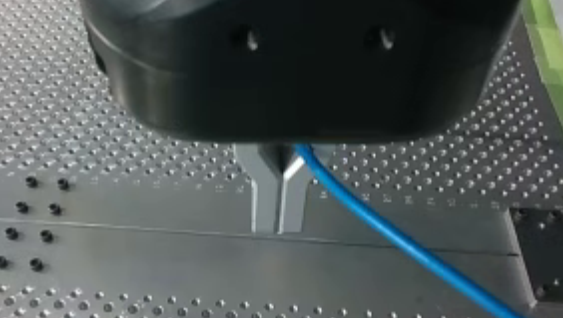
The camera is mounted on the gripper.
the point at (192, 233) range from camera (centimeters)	53
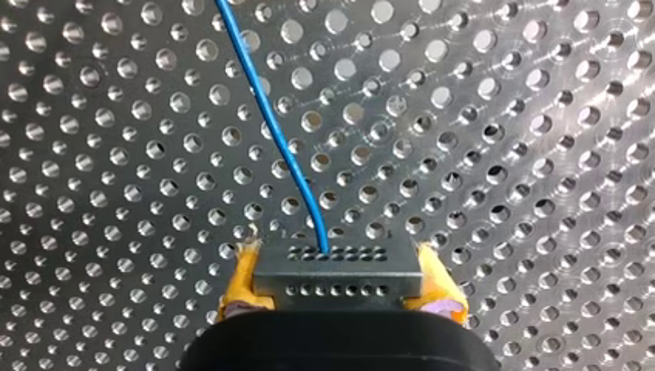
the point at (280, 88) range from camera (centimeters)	21
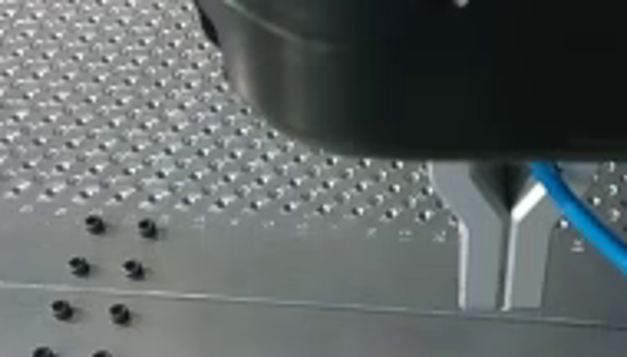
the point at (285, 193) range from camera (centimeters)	60
